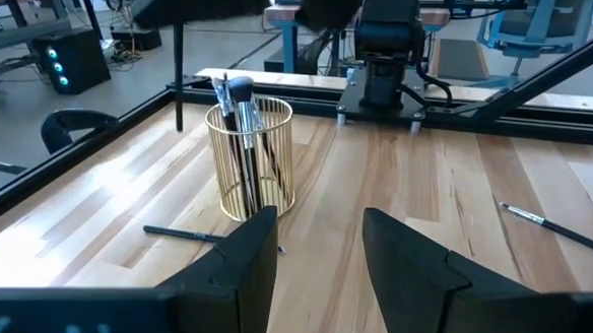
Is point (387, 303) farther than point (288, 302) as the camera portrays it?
No

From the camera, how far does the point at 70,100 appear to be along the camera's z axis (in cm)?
281.2

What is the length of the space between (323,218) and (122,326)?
302mm

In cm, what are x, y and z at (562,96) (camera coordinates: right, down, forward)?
(44.0, -11.5, 53.9)

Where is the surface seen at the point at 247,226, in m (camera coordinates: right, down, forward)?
(-0.013, 0.016, 0.087)

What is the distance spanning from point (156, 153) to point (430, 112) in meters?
0.388

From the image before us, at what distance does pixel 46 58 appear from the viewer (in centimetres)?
280.2

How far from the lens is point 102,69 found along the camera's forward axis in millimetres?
3133

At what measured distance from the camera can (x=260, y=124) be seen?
0.303 meters

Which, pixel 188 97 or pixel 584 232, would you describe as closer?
pixel 584 232

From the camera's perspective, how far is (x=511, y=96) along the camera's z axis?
42.7 cm

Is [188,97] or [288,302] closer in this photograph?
[288,302]

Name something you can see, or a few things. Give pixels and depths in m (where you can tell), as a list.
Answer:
- cup [252, 170]: 0.308 m
- handle [178, 73]
- black frame rail [446, 107]: 0.486 m

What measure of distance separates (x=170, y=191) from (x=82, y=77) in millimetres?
3279

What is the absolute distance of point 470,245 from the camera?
0.296m

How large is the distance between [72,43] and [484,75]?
353.1 cm

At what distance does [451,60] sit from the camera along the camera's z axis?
3038 millimetres

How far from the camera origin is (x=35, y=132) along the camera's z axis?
231.4cm
